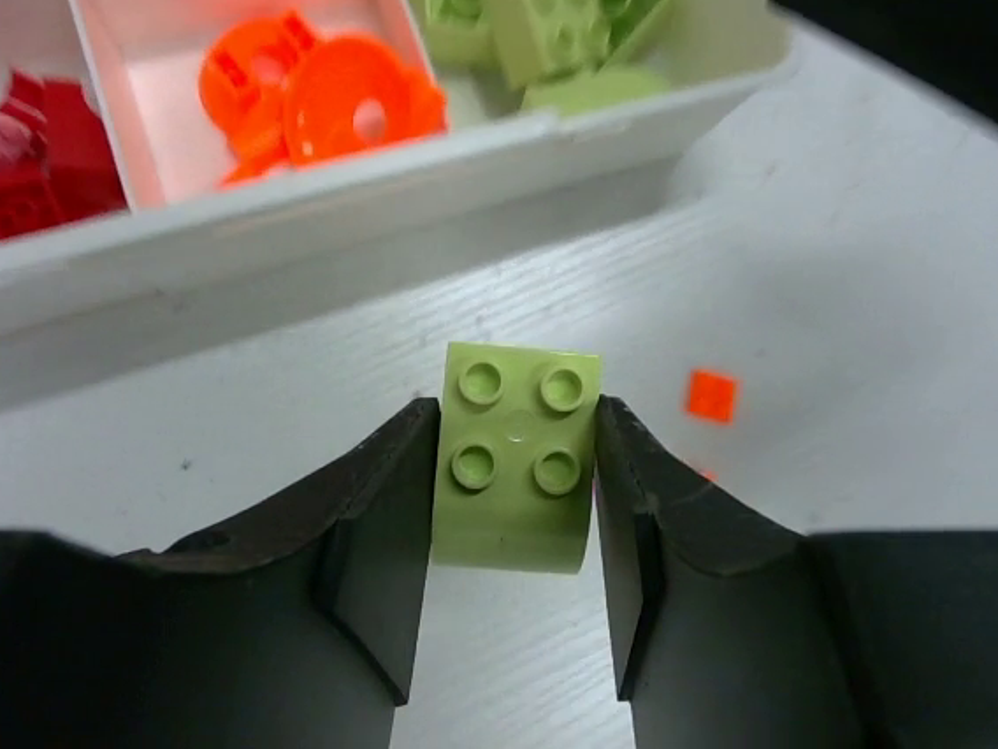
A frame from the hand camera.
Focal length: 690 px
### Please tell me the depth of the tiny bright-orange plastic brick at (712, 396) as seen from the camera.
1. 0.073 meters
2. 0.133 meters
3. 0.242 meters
3

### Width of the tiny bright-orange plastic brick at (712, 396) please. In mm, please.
18 millimeters

